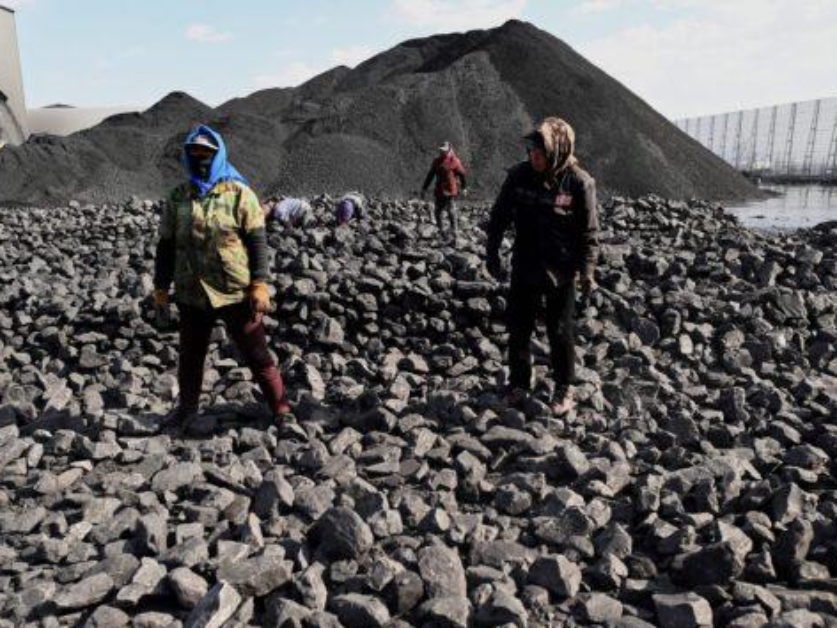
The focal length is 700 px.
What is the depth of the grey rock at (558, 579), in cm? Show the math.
Opposite edges: (532, 563), (579, 591)
True size ≈ 21.9 cm
Size in pixels = √((579 − 532)² + (591 − 563)²) = 55 px
Distance from the camera = focal length × true size / size in pixels = 700 × 21.9 / 55 = 278.7 cm
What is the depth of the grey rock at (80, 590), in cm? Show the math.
Opposite edges: (55, 608), (113, 578)
True size ≈ 25.9 cm
Size in pixels = √((113 − 55)² + (608 − 578)²) = 65 px
Distance from the camera = focal length × true size / size in pixels = 700 × 25.9 / 65 = 278.9 cm
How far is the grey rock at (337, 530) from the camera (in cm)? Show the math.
Opposite edges: (309, 536), (374, 536)
True size ≈ 28.5 cm
Size in pixels = 374 − 309 = 65 px
Distance from the camera = focal length × true size / size in pixels = 700 × 28.5 / 65 = 306.9 cm
